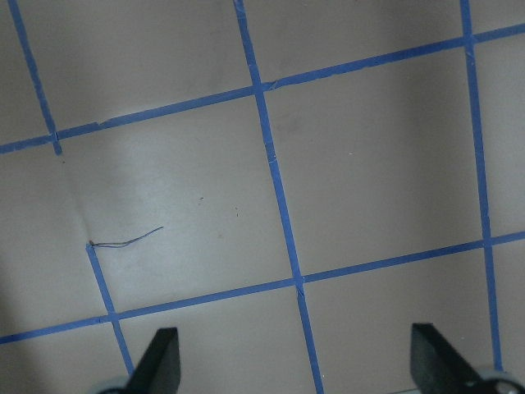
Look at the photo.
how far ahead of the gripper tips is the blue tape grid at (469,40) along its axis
11.3 inches

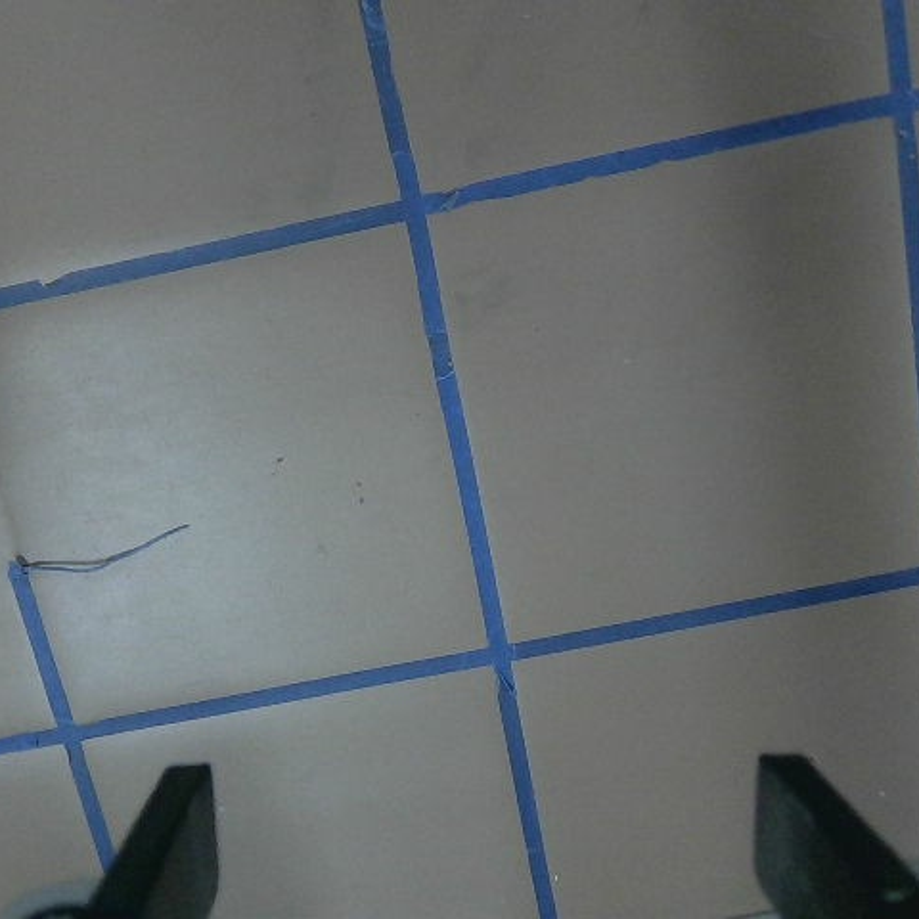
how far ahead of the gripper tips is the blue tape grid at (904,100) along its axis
11.3 inches

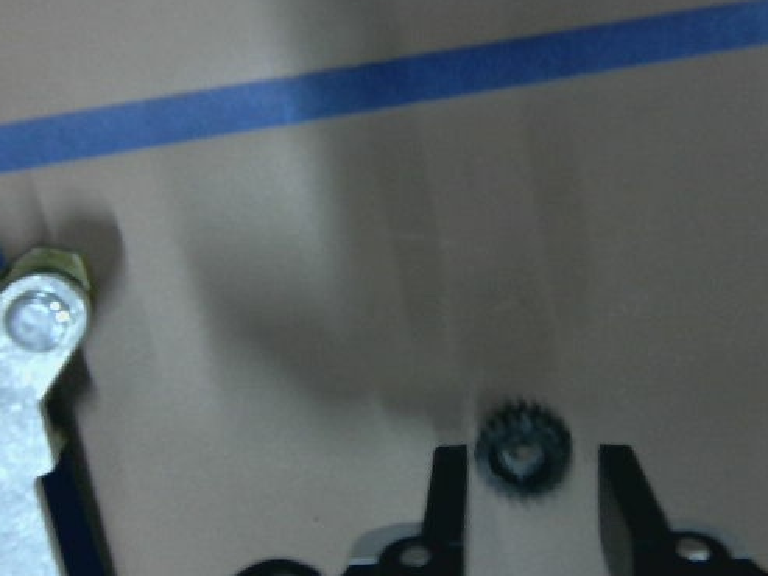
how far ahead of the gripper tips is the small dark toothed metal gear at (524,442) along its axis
0.4 inches

